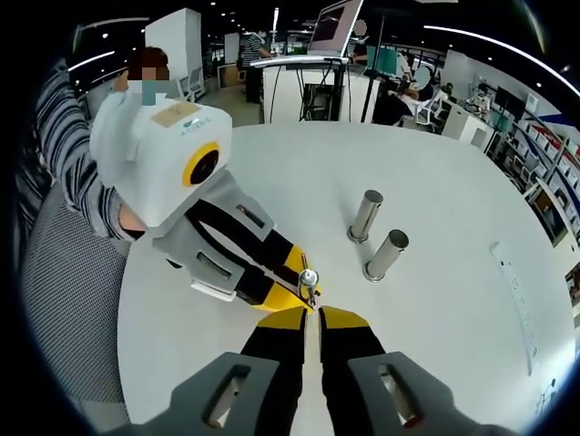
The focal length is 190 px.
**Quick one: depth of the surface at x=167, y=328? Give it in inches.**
5.7 in

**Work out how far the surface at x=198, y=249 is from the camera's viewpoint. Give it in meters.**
0.117 m

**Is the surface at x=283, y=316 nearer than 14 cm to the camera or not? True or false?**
true

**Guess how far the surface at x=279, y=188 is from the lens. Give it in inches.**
10.9 in

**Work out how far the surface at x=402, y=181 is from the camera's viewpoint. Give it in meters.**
0.299 m

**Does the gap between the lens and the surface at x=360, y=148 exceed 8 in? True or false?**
true

